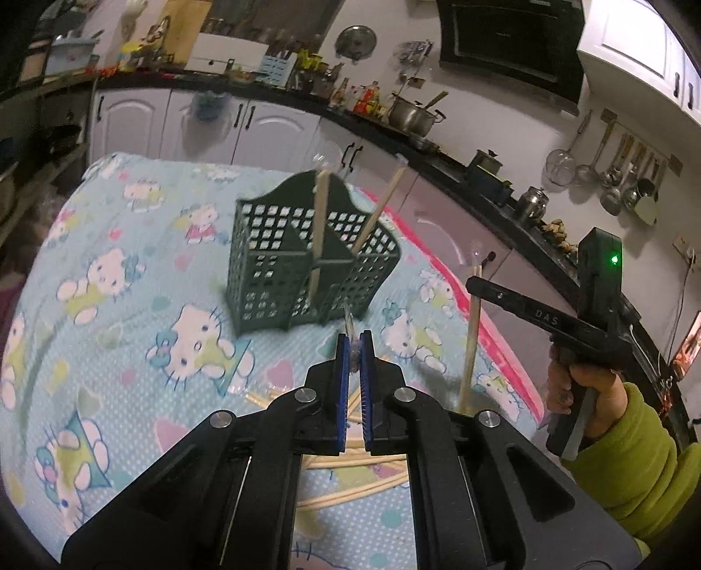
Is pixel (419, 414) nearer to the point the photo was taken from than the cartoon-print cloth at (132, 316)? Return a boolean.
True

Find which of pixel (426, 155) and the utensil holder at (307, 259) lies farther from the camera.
Pixel (426, 155).

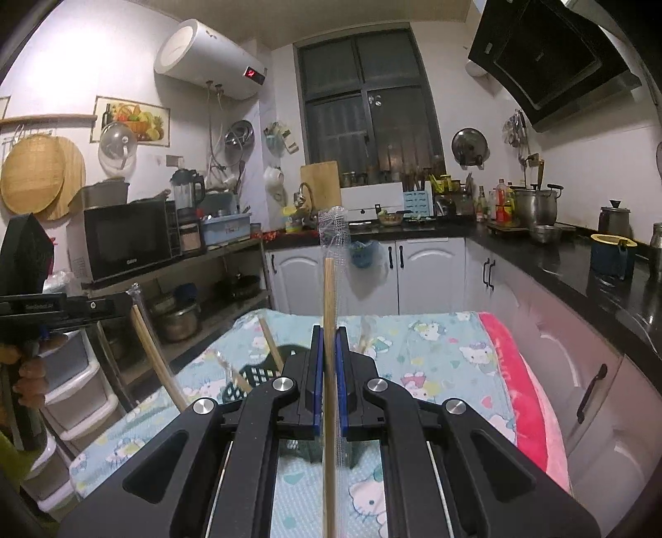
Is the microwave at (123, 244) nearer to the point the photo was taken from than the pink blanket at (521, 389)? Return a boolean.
False

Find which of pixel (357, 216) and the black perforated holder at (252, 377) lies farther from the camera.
Pixel (357, 216).

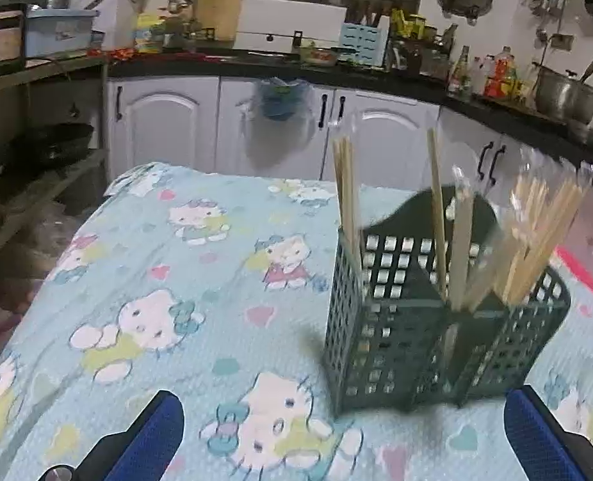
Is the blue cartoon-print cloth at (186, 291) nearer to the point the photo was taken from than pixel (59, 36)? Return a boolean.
True

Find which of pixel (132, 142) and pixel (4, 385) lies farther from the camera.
Pixel (132, 142).

